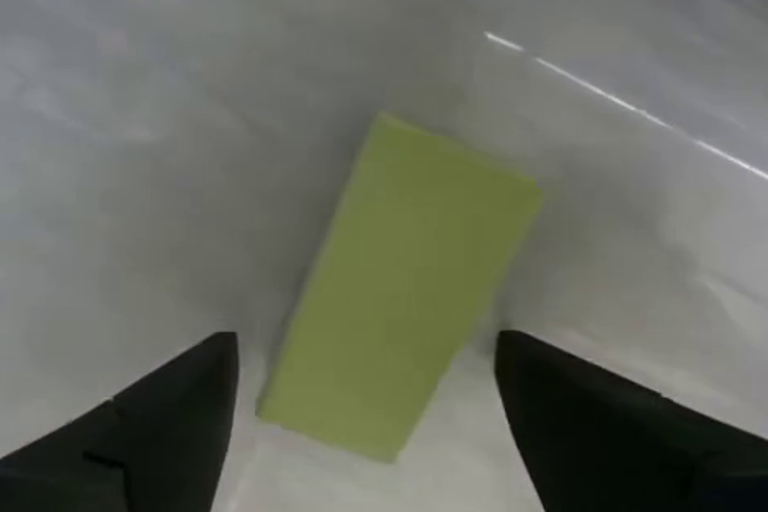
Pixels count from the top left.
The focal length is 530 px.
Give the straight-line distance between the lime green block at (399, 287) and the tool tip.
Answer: About 17 mm.
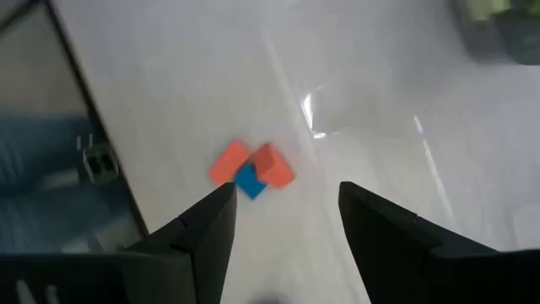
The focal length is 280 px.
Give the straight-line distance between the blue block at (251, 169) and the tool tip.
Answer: About 246 mm.
